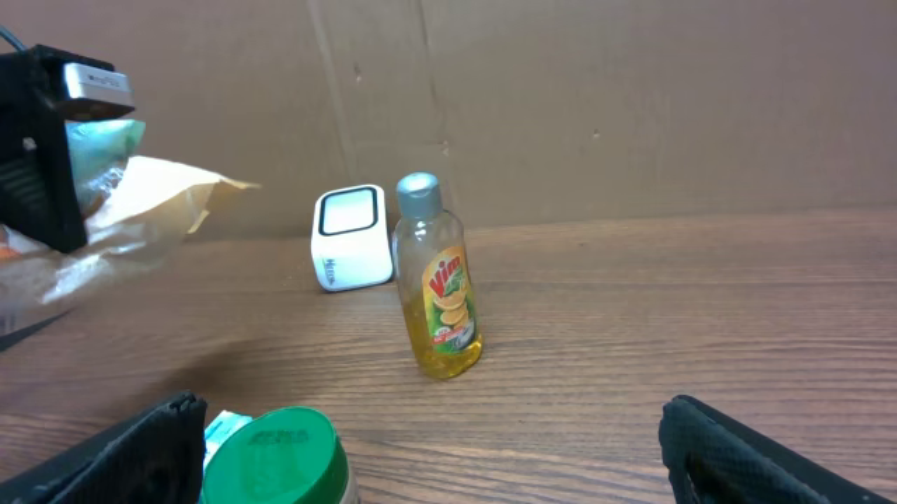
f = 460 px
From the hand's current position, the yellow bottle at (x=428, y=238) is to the left.
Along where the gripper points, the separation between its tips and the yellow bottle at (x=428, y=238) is 23.2 cm.
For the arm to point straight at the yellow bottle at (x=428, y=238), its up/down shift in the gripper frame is 5.8 cm down.
